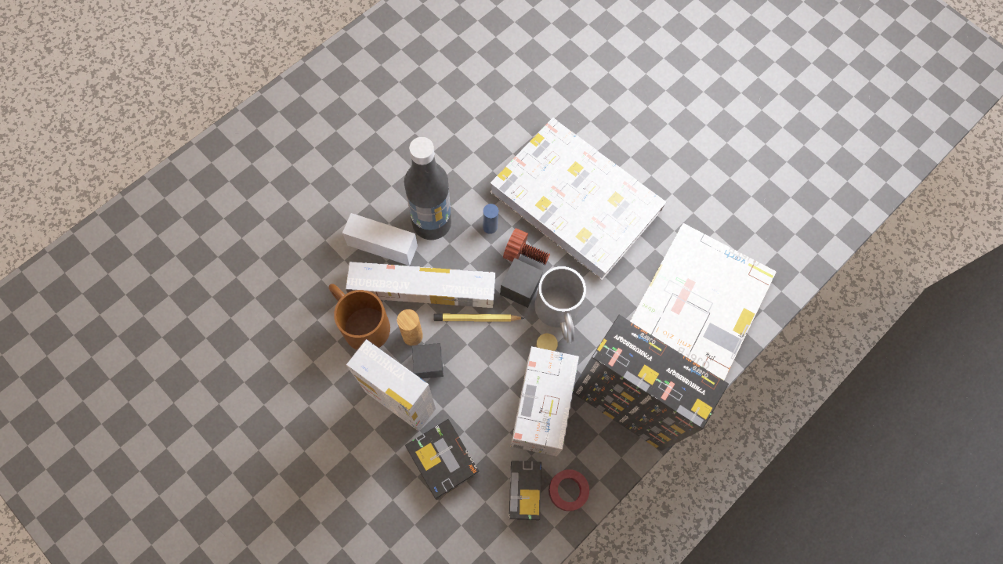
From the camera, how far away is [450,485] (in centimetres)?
101.8

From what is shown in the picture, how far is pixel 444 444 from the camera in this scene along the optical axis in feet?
3.395

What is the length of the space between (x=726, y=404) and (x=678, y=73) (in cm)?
85.0

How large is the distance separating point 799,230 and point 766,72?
0.287 meters

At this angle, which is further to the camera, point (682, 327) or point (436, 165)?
point (682, 327)

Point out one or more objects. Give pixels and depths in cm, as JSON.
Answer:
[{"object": "cylinder", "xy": [547, 342], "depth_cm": 108.3}]

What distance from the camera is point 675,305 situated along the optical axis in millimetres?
1126

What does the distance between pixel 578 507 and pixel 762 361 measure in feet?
3.158

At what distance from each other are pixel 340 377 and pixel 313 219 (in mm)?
251

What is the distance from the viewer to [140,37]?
206.8 cm

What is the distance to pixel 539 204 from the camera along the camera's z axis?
3.777 ft

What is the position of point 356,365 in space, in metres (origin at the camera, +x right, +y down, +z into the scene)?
(-0.174, 0.100, 0.920)

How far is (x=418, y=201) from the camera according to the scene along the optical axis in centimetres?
103.7

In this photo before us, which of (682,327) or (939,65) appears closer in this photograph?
(682,327)

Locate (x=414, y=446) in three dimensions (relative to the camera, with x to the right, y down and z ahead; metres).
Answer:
(-0.117, 0.221, 1.033)

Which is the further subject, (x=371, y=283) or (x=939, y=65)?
(x=939, y=65)

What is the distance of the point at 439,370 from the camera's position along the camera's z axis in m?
1.057

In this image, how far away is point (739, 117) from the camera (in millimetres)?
1250
